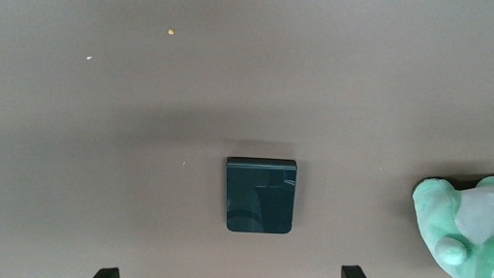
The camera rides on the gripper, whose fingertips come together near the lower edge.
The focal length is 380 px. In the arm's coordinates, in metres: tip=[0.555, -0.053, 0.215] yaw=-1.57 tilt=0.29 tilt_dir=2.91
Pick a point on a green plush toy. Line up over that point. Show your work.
Green plush toy: at (493, 234)
Where the gripper would land: (257, 111)
Error right in the image: about 0.186 m
Error up in the image: about -0.064 m
Image right, in the arm's axes = (cos(yaw), sin(yaw)) = (cos(-1.57), sin(-1.57)) = (0.001, -1.000)
Image up, in the arm's axes = (-sin(yaw), cos(yaw)) = (1.000, 0.001)
Move = error right * image right + error up * image up = 0.186 * (0.001, -1.000) + (-0.064) * (1.000, 0.001) = (-0.064, -0.186) m
Target = tip + move = (0.555, -0.053) + (-0.064, -0.186) = (0.491, -0.239) m
Length of the move = sqrt((-0.064)^2 + (-0.186)^2) = 0.197 m
Lined up already (within 0.02 m)? 0.197 >= 0.02, so no
